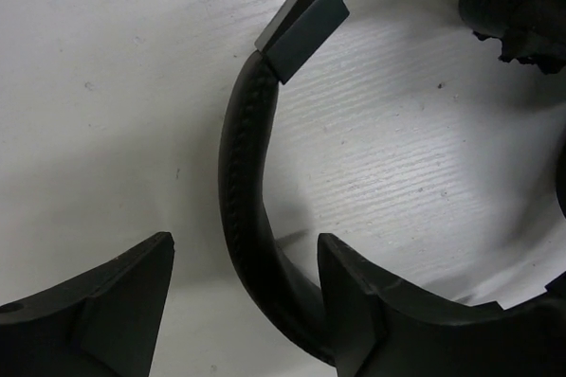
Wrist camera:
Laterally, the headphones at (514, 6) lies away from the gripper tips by 71 millimetres to the right.
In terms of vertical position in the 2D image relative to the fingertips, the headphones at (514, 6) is further up.
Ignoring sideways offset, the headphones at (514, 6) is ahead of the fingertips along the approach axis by 18 millimetres.
